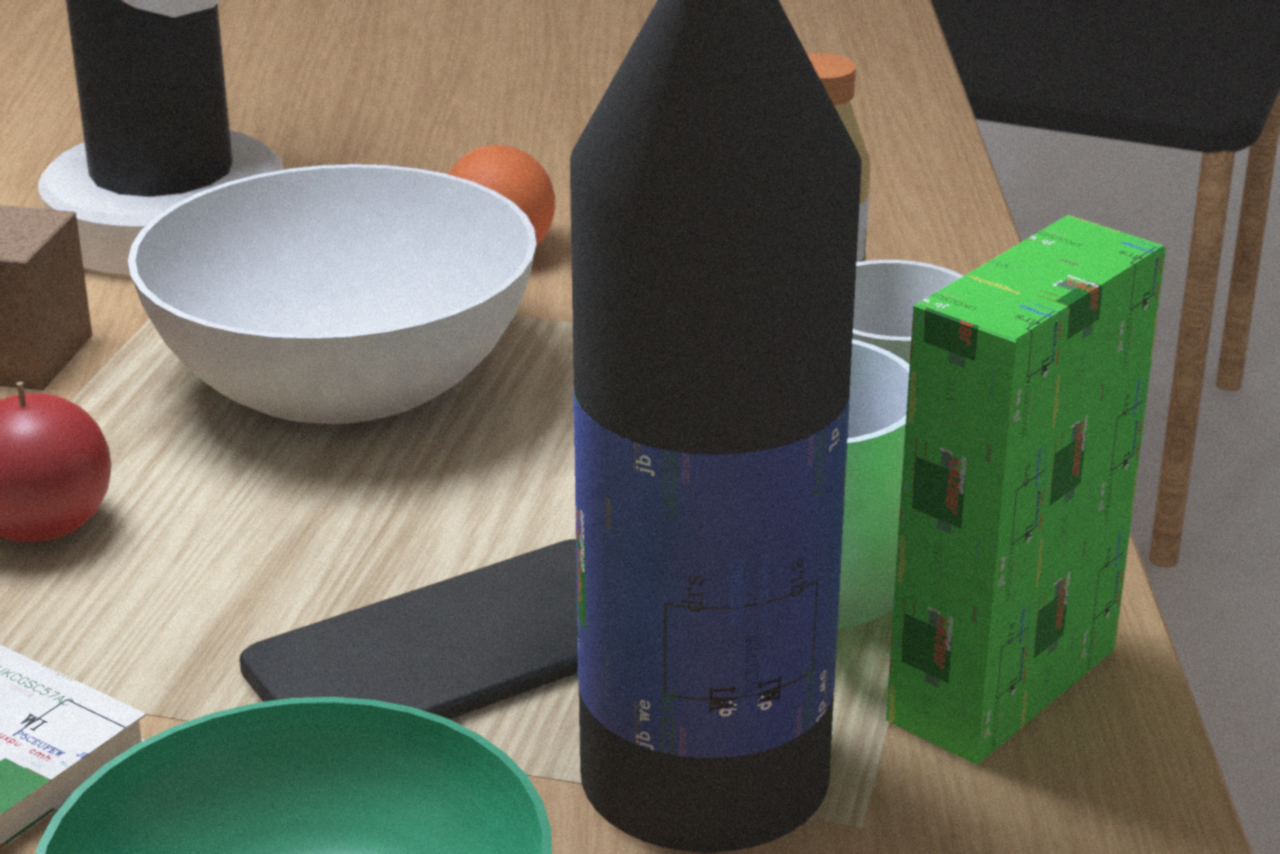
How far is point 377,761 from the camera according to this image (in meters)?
0.77

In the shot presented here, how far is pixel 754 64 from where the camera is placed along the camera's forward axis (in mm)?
649

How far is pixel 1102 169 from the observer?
3.04 m

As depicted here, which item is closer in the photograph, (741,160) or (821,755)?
(741,160)

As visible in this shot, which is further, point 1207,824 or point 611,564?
point 1207,824

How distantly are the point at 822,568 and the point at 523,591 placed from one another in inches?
7.42

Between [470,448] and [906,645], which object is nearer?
[906,645]

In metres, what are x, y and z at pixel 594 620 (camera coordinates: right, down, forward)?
(-0.015, 0.063, 0.743)

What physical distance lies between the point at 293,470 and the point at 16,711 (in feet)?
0.67

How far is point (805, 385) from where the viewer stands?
0.69 m

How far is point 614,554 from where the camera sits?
0.72 meters

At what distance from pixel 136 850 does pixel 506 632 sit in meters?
0.18

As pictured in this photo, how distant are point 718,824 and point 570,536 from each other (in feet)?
0.67

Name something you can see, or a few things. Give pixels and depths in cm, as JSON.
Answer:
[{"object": "bowl", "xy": [334, 282], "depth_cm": 109.5}]

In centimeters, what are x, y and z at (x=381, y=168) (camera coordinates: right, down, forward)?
(-12.4, -12.4, 109.0)

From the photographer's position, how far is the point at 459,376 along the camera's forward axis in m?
1.00

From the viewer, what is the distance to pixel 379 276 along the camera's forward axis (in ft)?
3.59

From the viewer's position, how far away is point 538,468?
38.67 inches
